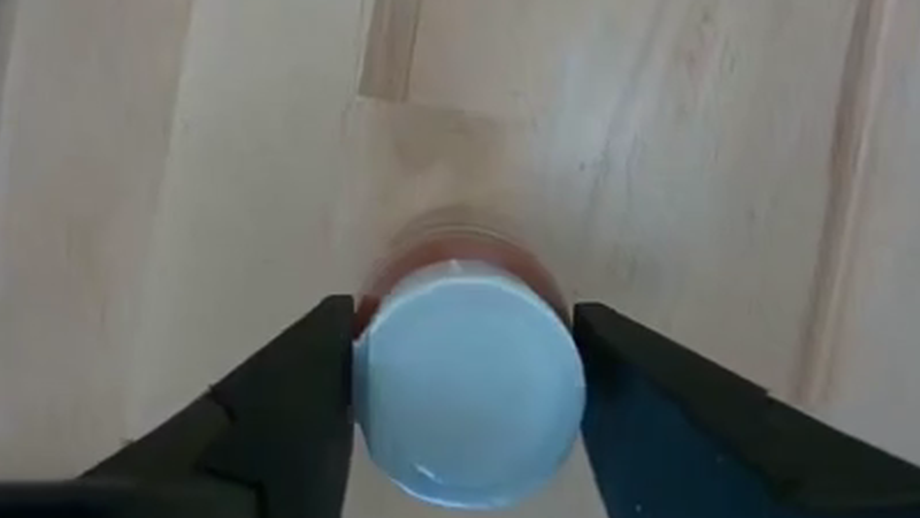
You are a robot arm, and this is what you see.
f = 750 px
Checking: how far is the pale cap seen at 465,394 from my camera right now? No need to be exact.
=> It's 9 centimetres away.
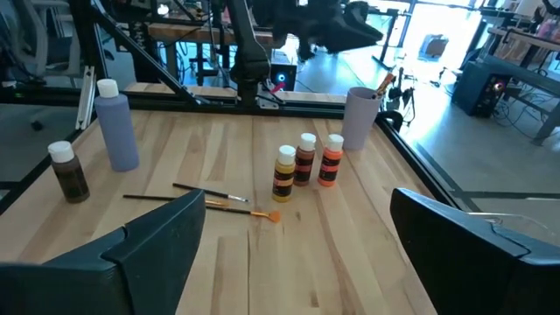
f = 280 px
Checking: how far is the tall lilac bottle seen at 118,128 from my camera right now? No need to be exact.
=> It's 47 centimetres away.
